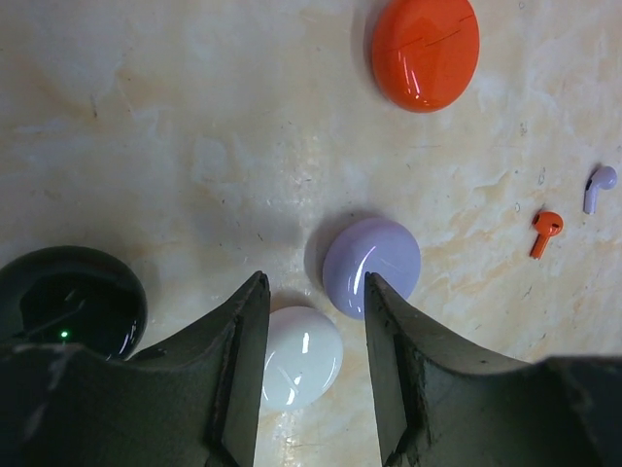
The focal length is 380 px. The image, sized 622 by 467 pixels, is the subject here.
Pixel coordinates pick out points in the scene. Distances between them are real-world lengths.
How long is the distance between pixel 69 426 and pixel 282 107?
0.134m

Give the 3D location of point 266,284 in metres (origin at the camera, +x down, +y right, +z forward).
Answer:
(0.018, -0.018, 0.139)

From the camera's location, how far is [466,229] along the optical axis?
216mm

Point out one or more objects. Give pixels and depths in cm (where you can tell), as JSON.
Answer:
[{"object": "lavender disc", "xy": [372, 267]}, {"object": "black disc", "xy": [68, 301], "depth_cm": 11.9}, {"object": "white disc", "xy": [301, 355], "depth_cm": 16.5}]

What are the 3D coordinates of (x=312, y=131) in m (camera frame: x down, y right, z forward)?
(-0.043, -0.001, 0.159)

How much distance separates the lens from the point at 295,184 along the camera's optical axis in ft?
0.533

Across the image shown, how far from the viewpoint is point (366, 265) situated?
0.166 m

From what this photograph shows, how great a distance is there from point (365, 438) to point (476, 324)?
0.101 meters

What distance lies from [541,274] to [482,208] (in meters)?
0.088

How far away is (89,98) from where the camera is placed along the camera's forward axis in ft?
0.401

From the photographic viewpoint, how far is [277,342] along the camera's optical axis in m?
0.160

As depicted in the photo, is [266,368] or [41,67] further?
[266,368]

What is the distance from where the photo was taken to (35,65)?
0.114 m

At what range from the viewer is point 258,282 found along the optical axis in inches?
5.15

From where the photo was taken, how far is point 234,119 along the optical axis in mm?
144

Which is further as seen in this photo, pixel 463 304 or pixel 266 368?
pixel 463 304

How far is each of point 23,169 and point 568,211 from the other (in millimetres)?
297

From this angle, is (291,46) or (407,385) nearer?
(407,385)
